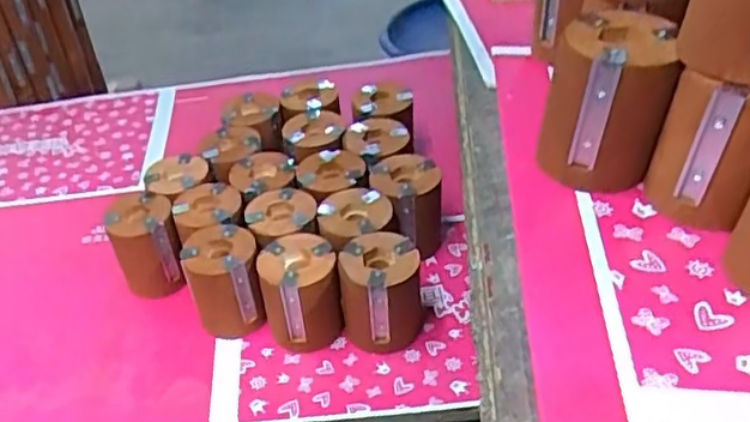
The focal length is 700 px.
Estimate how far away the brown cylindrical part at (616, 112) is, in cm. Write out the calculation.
Opposite edges: (629, 10), (588, 192)
Actual size: about 13.5 cm
Size in the image = sqrt((629 - 588)^2 + (192 - 10)^2) = 187 px
Depth = focal length * actual size / size in the image = 700 * 13.5 / 187 = 50.5 cm
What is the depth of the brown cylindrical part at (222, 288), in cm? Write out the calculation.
Opposite edges: (222, 224), (222, 339)
Actual size: about 12.5 cm
Size in the image = 339 - 224 = 115 px
Depth = focal length * actual size / size in the image = 700 * 12.5 / 115 = 76.1 cm
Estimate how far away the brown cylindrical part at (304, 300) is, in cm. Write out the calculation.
Opposite edges: (299, 232), (299, 352)
Actual size: about 12.7 cm
Size in the image = 352 - 232 = 120 px
Depth = focal length * actual size / size in the image = 700 * 12.7 / 120 = 74.1 cm
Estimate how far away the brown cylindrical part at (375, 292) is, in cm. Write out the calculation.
Opposite edges: (380, 231), (380, 354)
Actual size: about 12.6 cm
Size in the image = 354 - 231 = 123 px
Depth = focal length * actual size / size in the image = 700 * 12.6 / 123 = 71.7 cm
